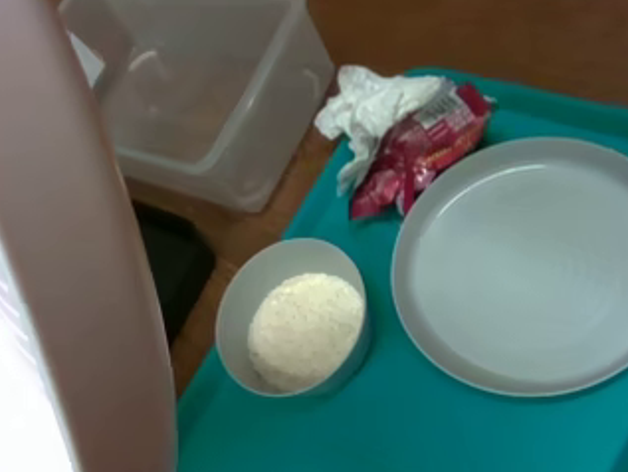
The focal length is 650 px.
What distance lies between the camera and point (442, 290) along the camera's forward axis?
464 millimetres

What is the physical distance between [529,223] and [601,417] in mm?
140

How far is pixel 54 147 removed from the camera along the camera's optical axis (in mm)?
67

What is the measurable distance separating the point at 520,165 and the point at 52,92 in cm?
44.8

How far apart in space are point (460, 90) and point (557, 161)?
0.285 ft

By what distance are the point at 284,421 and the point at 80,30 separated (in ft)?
1.608

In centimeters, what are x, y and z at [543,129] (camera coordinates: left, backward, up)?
(-17.0, -49.0, 7.8)

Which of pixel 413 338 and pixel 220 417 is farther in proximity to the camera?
pixel 220 417

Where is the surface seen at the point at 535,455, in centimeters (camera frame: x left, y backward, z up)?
(-13.6, -39.3, -13.5)

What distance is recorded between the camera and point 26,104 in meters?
0.066

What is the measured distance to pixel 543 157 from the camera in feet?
1.544

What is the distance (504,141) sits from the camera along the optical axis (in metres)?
0.501

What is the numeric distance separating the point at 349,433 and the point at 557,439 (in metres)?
0.137

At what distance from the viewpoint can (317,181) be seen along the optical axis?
0.546m

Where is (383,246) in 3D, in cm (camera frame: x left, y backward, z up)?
(-5.3, -50.5, -0.9)

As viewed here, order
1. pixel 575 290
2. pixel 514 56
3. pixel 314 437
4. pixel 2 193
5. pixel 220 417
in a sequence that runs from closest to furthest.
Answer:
1. pixel 2 193
2. pixel 575 290
3. pixel 314 437
4. pixel 220 417
5. pixel 514 56

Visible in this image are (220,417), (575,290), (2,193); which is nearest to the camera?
(2,193)

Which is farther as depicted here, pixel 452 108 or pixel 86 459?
pixel 452 108

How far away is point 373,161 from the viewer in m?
0.488

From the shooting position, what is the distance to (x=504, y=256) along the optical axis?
457 millimetres

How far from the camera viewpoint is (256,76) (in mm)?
509

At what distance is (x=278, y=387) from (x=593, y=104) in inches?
11.96

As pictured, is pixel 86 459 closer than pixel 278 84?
Yes
